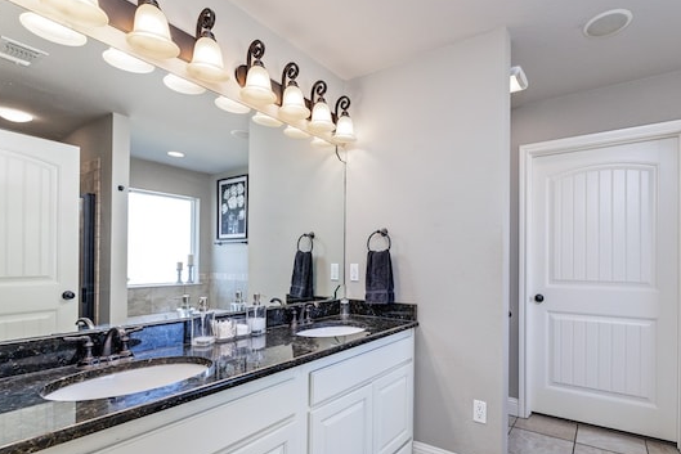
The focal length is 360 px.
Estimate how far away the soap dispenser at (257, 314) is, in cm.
178.1
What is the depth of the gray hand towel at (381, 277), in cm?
217.0
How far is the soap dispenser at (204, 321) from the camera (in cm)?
159.7
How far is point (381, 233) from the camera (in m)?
2.244
